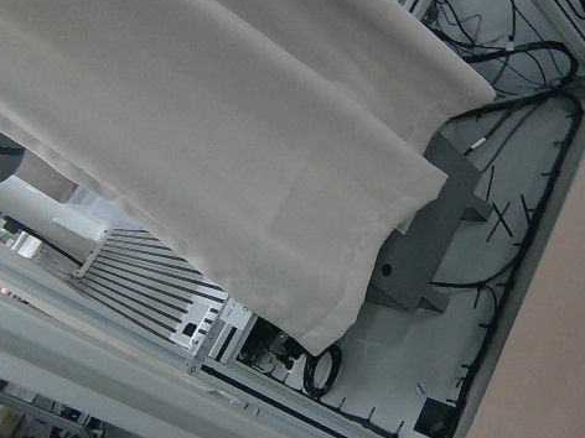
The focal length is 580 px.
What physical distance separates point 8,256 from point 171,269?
47.5 cm

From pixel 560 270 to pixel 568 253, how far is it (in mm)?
16

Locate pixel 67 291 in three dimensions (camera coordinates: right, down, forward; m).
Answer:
(-0.332, 0.107, 0.858)

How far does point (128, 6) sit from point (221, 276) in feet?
1.47

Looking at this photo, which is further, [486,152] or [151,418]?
[486,152]

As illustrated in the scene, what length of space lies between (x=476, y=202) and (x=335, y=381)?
2.241ft

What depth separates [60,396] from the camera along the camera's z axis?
270 millimetres

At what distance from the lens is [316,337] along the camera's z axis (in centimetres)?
104.9

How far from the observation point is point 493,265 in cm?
152.2

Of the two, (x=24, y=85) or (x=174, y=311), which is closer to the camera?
(x=24, y=85)

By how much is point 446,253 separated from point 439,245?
17.4cm

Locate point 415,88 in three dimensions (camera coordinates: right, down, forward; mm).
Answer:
(249, -264, 1154)

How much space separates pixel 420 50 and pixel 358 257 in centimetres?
40.8

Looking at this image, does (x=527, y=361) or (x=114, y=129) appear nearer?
(x=527, y=361)

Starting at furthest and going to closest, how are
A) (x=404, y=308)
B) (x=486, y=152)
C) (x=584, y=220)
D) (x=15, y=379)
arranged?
(x=486, y=152) > (x=404, y=308) > (x=584, y=220) > (x=15, y=379)

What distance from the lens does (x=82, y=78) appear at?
0.87 meters

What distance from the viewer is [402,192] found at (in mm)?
1101

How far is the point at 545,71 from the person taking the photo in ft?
5.77

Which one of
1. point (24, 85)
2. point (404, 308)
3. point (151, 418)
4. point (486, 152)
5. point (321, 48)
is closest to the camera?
point (151, 418)

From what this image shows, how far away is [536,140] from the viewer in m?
1.67

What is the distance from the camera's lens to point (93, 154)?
861mm

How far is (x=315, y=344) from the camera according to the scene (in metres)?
1.06

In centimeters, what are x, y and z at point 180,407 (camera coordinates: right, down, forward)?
(-5.7, 9.6, 29.3)
